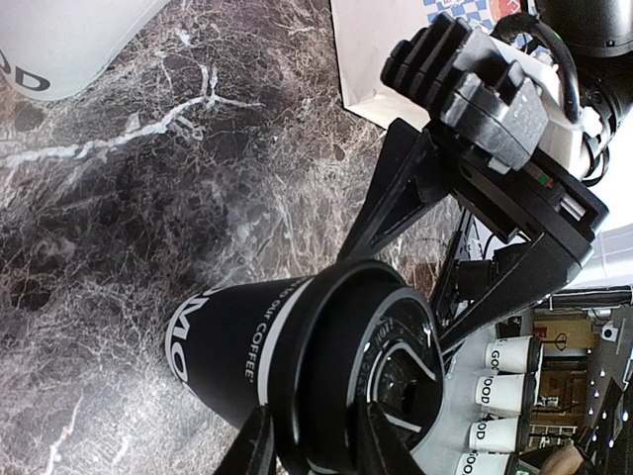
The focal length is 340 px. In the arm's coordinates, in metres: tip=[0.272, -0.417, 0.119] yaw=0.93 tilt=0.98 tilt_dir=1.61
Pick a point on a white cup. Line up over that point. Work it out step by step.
White cup: pixel (59, 40)
Going straight down, the gripper lands at: (316, 418)
Error right in the picture ≈ -0.078 m
Error up in the picture ≈ 0.119 m
Picture right, in the arm's axes = (cos(yaw), sin(yaw)) = (cos(0.93), sin(0.93)) = (0.598, 0.802)
Picture up, in the arm's axes = (-sin(yaw), cos(yaw)) = (-0.802, 0.598)
Move = error right * picture right + error up * picture up = -0.078 * (0.598, 0.802) + 0.119 * (-0.802, 0.598) = (-0.142, 0.009) m
Goal = tip + move = (0.272, -0.417) + (-0.142, 0.009) = (0.130, -0.408) m
Length of the move = sqrt((-0.142)^2 + 0.009^2) = 0.142 m
Lined up before moving (within 0.02 m)? 0.142 >= 0.02, so no
